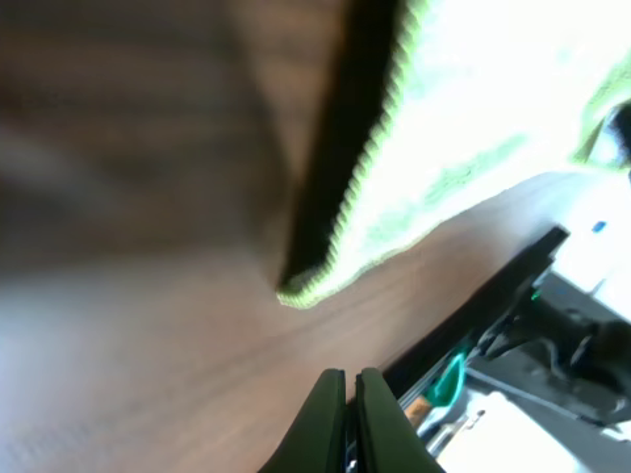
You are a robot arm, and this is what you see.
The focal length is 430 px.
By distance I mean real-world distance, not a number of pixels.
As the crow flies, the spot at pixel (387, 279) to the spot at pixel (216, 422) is 3.5 inches.
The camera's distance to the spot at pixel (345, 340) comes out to 7.7 inches.
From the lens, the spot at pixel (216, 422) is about 5.9 inches away.
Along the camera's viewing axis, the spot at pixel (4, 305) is 2.6 inches out.
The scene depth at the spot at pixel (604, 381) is 14.3 inches.
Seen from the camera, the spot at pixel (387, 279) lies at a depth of 7.4 inches.
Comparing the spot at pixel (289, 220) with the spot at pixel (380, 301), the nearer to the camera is the spot at pixel (289, 220).
